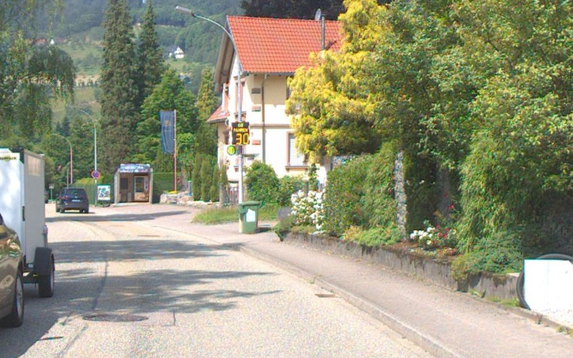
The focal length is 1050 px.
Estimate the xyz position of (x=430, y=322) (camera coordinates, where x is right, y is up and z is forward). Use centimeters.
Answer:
(161, -152, 1179)

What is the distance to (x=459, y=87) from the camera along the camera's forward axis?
16878 millimetres

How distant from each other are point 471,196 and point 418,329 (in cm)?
435

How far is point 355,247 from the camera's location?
22.2 meters

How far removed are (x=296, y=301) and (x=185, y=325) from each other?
10.2 ft

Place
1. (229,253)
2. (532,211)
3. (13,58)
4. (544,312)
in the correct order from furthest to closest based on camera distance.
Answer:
(13,58)
(229,253)
(532,211)
(544,312)

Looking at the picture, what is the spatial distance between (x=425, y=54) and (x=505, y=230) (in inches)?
146

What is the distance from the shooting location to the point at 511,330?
10.9 meters

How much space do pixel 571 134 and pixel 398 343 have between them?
3.09m

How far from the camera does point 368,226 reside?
23.0 metres

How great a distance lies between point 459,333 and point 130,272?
1021 centimetres

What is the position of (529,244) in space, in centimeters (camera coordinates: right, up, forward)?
(317, -82, 1382)

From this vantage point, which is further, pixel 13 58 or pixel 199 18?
pixel 13 58

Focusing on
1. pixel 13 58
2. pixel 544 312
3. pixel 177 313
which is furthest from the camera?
pixel 13 58

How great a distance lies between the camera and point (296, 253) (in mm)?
24059

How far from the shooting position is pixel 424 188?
1923cm

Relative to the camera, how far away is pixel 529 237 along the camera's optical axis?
13.8m

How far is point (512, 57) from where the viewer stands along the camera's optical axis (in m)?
12.9

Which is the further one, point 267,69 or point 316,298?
point 267,69

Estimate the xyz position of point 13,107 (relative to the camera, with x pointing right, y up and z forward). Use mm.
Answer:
(-13287, 3312, 50494)

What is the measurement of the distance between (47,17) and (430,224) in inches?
1325

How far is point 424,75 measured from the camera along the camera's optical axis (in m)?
16.6

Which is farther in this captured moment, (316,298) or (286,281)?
(286,281)
